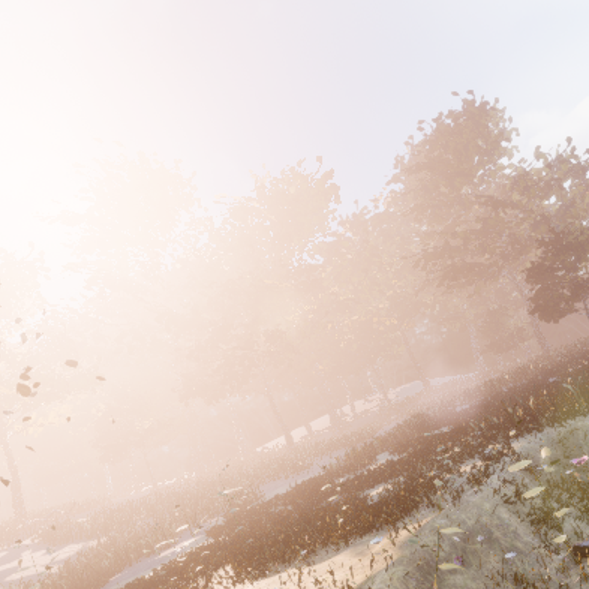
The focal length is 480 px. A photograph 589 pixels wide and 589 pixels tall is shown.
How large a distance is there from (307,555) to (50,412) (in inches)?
2026

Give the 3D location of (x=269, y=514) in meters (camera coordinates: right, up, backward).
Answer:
(-1.07, -9.91, -20.80)

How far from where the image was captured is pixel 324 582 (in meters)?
8.79

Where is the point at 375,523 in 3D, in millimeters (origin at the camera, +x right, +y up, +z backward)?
(1874, -5289, -10359)

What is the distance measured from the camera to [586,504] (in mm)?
9158

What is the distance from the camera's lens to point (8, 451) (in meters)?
48.4

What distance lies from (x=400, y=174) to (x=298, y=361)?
28.9 meters

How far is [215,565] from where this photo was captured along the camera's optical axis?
14341mm

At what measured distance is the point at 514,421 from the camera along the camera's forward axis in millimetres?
15031

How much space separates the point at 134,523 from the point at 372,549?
3204cm

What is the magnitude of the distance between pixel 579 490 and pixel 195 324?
154ft

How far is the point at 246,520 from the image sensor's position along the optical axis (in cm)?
2254

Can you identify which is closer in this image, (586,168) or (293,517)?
(293,517)

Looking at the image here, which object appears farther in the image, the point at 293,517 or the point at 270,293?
the point at 270,293

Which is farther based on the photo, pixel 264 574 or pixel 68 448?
pixel 68 448

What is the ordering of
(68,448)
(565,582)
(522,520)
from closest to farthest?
(565,582)
(522,520)
(68,448)

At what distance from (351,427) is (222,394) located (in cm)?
2672

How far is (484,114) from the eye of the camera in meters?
45.8

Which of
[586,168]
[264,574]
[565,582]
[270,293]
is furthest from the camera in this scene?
[270,293]

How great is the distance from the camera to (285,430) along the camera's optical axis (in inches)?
2091

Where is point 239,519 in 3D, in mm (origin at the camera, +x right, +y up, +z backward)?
(-2675, -11259, -23300)

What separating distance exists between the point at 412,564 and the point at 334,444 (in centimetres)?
3803

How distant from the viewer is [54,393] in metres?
46.1
